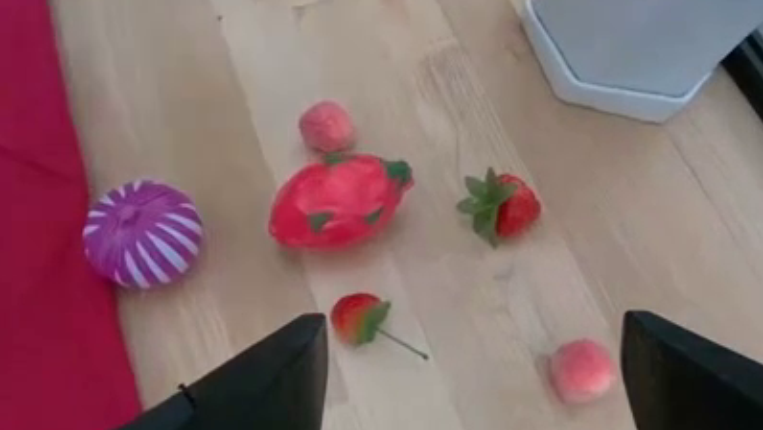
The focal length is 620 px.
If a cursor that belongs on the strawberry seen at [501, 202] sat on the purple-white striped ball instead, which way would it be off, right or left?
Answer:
left
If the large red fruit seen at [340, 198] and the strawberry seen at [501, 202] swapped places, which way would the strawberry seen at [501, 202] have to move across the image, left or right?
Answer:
left
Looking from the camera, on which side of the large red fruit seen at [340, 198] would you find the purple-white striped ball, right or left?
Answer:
left
